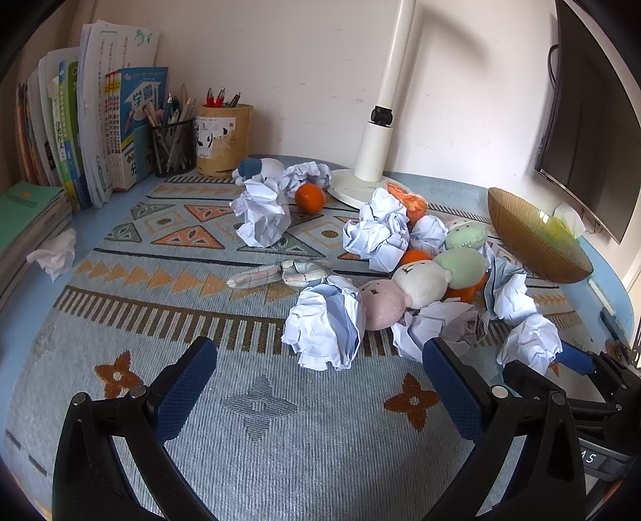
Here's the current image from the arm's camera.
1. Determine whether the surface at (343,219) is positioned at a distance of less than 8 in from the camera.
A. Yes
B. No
B
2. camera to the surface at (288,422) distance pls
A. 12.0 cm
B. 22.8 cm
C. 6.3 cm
A
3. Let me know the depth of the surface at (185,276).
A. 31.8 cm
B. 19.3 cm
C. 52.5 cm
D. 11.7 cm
B
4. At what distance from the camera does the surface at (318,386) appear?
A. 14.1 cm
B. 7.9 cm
A
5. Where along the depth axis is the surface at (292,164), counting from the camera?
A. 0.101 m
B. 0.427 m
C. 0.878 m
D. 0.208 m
B
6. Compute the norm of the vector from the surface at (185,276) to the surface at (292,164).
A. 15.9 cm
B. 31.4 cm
B
